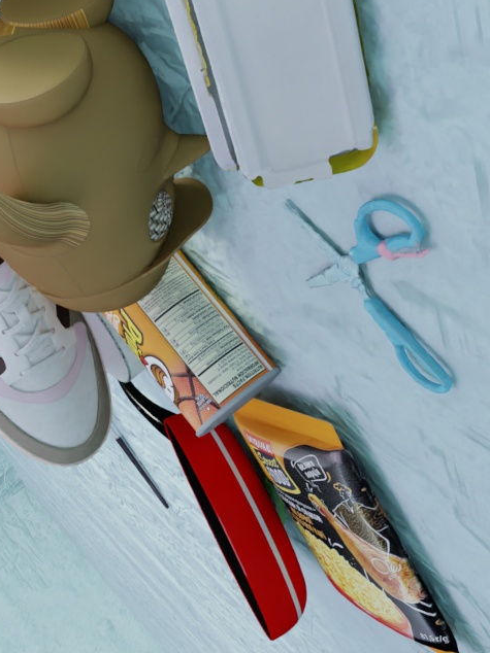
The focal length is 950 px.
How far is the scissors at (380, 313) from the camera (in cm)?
48.3
